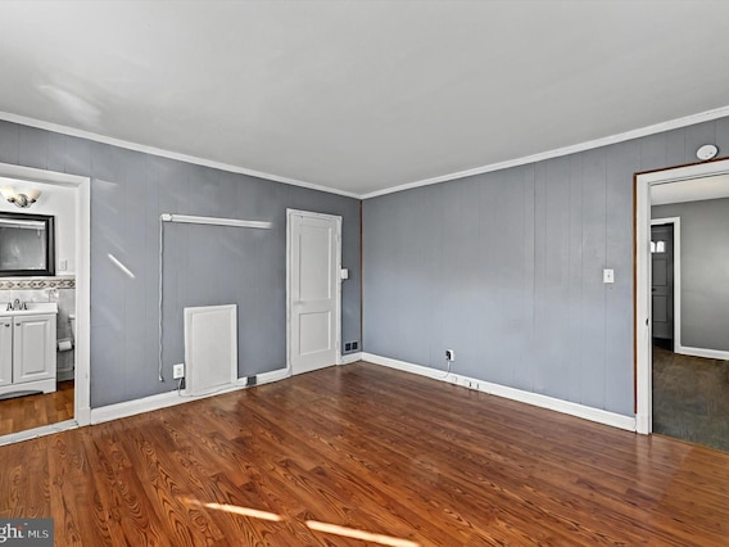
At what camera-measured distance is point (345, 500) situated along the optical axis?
2.21 m

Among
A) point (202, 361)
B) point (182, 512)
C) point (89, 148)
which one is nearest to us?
point (182, 512)

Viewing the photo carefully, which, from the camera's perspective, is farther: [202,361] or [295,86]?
[202,361]

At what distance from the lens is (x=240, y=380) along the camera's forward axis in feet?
14.1

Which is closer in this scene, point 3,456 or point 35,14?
point 35,14

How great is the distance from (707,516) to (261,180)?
186 inches

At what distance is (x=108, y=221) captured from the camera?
3423mm

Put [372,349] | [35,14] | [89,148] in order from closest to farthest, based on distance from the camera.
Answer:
[35,14], [89,148], [372,349]

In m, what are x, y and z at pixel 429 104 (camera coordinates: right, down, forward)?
(0.47, -1.22, 2.65)

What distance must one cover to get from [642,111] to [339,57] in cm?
230

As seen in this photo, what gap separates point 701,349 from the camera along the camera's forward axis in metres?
5.66

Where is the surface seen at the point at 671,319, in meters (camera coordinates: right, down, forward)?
(5.26, 0.78, 6.12)

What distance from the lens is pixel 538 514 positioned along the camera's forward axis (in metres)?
2.04

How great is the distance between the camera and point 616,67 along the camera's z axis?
2.11 meters

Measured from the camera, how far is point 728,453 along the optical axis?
2.65 meters

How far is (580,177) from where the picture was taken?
339 cm

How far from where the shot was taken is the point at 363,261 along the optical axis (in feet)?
18.4

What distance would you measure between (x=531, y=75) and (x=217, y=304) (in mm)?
3621

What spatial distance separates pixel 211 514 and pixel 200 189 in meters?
3.09

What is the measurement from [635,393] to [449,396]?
5.57 ft

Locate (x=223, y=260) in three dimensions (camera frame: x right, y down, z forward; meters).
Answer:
(-1.57, -0.15, 4.19)

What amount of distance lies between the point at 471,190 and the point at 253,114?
2.56 m

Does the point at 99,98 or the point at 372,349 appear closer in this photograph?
the point at 99,98
